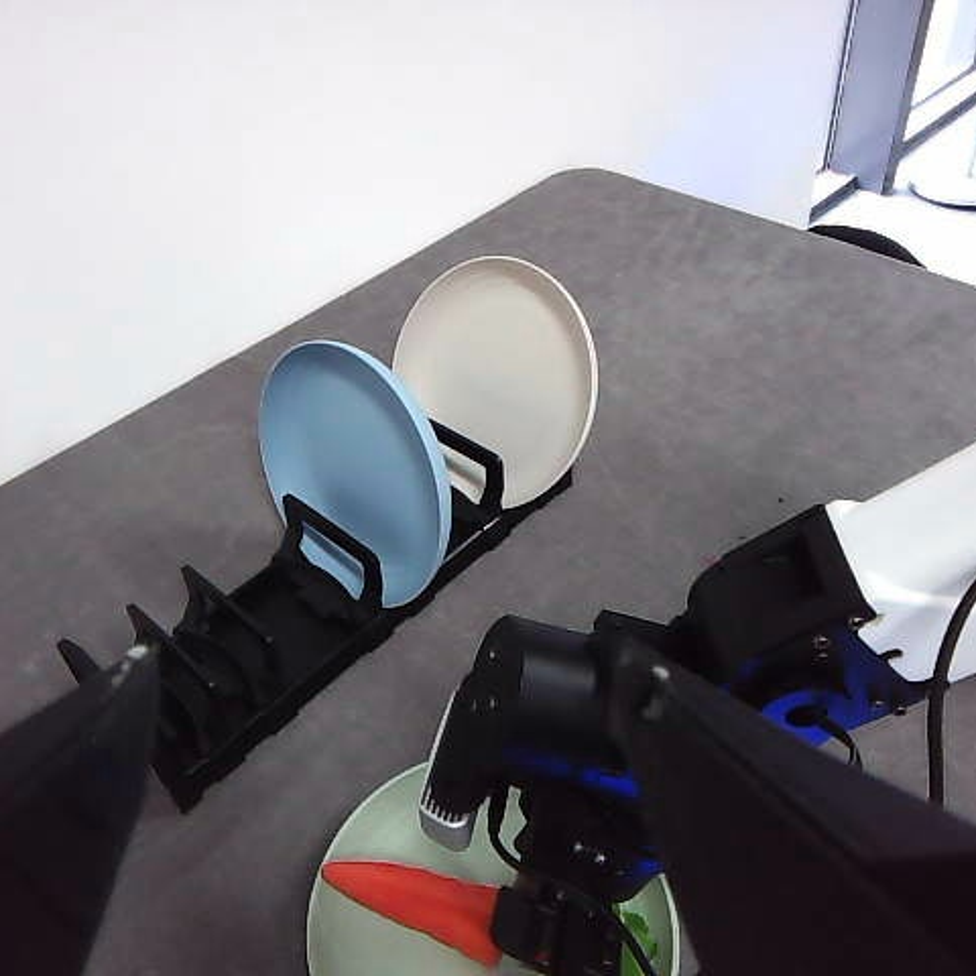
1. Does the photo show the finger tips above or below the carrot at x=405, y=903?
above
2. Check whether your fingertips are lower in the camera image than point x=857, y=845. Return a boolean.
false
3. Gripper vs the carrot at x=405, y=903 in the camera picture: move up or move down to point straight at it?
down
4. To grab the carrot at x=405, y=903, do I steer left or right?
right
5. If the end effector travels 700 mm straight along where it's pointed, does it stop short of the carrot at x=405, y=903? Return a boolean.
false
